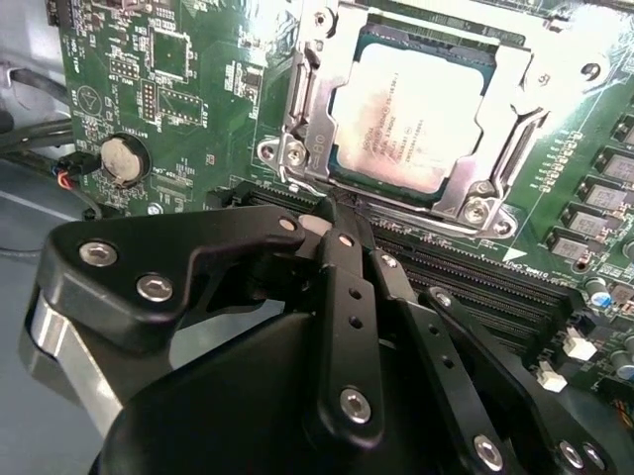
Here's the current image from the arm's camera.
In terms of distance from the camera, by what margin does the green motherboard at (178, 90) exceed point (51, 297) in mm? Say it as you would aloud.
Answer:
Eighty-nine millimetres.
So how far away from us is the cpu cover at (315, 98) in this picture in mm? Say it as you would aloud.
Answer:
One hundred thirty-five millimetres.
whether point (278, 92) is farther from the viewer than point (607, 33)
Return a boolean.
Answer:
True
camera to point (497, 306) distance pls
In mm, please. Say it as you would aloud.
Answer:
One hundred fifty-nine millimetres.
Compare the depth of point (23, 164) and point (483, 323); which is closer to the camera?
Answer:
Point (483, 323).
